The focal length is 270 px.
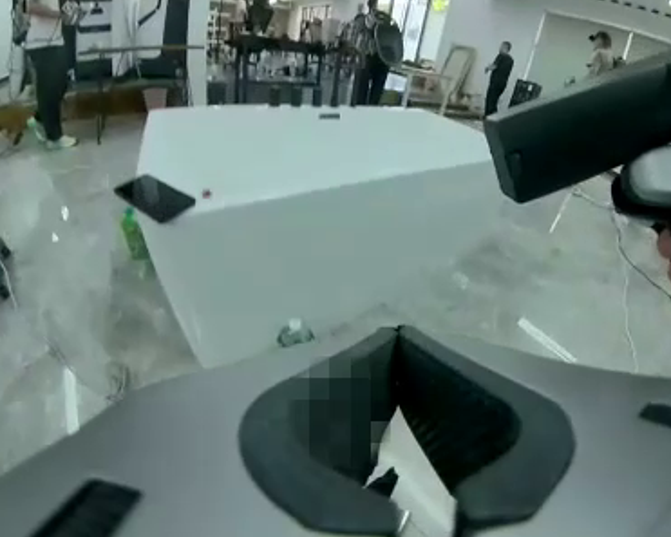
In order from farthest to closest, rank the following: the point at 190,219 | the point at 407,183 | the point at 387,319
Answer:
the point at 387,319, the point at 407,183, the point at 190,219

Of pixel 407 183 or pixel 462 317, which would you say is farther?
pixel 462 317

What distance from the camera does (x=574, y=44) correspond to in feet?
8.66

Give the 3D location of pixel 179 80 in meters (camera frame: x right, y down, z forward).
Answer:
(-1.913, -1.995, 2.569)

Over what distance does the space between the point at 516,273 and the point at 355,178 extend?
1.15 metres

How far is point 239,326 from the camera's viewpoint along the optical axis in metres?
0.75

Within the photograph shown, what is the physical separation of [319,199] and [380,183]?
17.4 centimetres

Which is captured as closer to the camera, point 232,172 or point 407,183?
point 232,172

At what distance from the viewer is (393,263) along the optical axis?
959 millimetres

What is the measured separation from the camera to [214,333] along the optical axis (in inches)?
28.37

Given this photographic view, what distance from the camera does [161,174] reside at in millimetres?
546

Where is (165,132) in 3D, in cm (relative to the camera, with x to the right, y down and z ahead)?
(-52.7, -36.7, 71.7)

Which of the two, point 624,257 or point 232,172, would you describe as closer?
point 232,172

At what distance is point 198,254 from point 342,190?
0.33 metres

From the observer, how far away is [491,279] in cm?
124.2

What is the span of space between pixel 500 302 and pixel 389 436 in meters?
0.76

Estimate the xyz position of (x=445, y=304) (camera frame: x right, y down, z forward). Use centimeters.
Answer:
(45.6, 16.8, 112.0)

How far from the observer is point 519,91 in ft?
11.60

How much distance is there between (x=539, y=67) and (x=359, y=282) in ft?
19.38

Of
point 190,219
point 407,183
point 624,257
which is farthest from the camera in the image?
point 624,257

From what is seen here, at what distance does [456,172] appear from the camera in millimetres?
809

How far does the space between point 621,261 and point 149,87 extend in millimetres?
4579

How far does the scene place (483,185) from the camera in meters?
0.98
